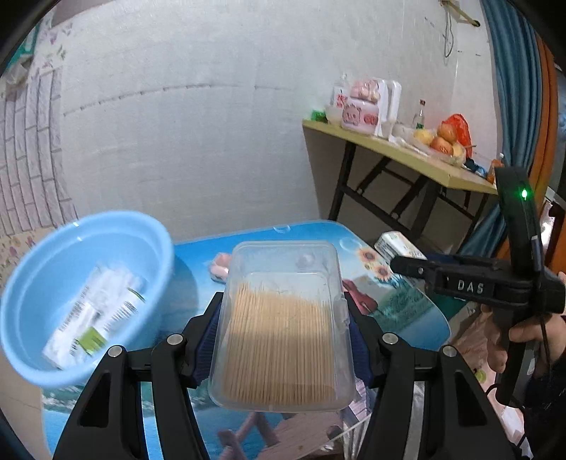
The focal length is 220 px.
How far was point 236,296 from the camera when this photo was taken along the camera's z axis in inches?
4.41

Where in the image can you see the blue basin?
(39, 269)

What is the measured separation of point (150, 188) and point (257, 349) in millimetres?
750

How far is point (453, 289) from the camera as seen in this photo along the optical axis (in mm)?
116

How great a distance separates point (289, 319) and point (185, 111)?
0.708m

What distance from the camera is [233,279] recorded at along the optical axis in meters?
0.121

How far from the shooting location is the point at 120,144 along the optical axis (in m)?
0.509

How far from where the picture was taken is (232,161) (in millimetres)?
726

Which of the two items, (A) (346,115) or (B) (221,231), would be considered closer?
(A) (346,115)

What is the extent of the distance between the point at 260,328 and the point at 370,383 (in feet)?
0.185

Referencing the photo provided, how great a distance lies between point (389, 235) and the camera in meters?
0.209

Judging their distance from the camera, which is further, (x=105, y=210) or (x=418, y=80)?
(x=418, y=80)

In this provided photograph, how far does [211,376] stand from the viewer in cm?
7.8

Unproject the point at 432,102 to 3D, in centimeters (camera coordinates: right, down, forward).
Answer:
(92.1, -84.4, 89.1)

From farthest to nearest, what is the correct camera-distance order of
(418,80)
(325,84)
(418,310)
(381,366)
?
(418,80), (325,84), (418,310), (381,366)

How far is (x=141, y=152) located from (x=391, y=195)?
1.053m

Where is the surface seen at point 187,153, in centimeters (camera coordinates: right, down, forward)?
(-31.8, -28.9, 64.0)

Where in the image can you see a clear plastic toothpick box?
[283, 329]

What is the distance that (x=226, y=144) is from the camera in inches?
26.79
